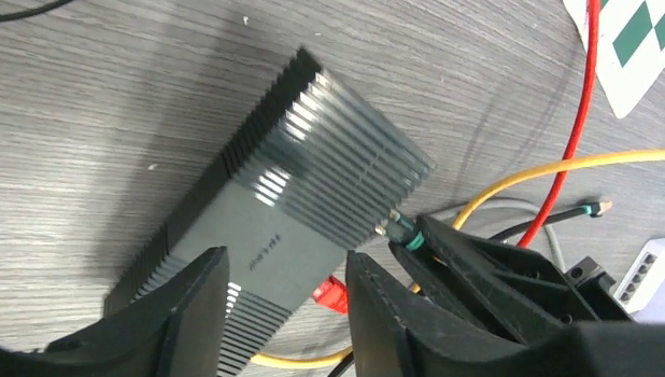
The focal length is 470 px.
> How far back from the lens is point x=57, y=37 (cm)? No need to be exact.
15
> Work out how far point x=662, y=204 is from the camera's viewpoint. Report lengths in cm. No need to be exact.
59
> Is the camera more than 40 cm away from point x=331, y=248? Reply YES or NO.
NO
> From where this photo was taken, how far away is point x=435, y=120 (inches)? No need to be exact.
11
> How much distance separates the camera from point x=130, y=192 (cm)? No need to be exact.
19
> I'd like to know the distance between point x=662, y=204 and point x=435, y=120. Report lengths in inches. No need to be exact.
18
